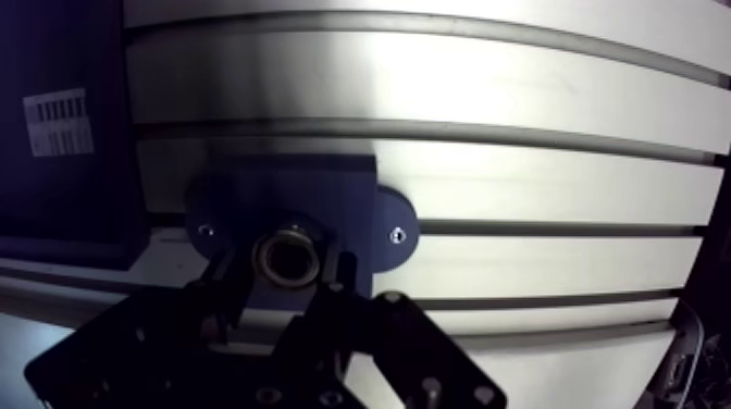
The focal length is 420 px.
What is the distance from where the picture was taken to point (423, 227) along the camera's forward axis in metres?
0.216

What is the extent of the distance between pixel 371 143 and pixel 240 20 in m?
0.085

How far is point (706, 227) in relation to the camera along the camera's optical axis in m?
0.216

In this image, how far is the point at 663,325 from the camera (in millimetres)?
239

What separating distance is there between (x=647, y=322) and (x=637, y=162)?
5.18 inches

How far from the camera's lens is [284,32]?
17.0 centimetres

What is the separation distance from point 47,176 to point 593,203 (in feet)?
1.020

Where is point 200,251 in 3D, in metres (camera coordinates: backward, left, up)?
(-0.206, 0.084, -0.019)

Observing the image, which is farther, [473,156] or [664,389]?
[664,389]

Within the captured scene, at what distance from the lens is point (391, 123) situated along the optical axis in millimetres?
192

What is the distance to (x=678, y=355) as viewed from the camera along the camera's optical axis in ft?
0.803

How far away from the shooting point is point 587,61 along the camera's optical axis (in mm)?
171

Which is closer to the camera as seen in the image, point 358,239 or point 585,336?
point 358,239

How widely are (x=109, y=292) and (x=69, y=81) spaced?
0.455ft

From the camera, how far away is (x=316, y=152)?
19.3cm

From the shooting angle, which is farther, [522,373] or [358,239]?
[522,373]

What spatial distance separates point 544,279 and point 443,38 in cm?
14.6

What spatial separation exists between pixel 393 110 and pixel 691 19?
178mm

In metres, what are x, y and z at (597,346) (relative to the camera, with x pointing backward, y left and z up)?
(-0.237, -0.158, -0.088)

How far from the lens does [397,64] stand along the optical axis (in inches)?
6.91

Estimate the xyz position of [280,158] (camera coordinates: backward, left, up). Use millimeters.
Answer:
(-184, 36, 26)
